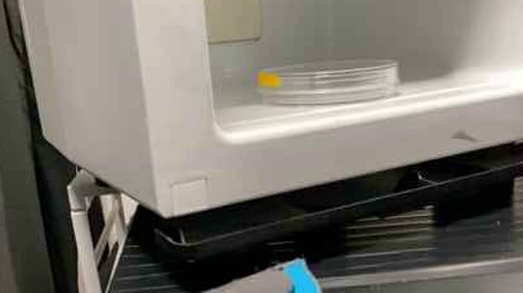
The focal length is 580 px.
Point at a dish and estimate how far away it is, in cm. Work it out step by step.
Position in the image: (330, 79)
Endpoints: (256, 88), (398, 78)
Apparent size = √((398 - 256)² + (88 - 78)²) = 142 px
Real size ≈ 9.3 cm
Distance = focal length · real size / apparent size = 580 · 9.3 / 142 = 38.0 cm
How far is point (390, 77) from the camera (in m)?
0.38
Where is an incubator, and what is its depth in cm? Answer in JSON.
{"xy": [119, 57], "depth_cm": 28.4}
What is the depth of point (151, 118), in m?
0.27
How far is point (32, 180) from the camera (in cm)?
82.8
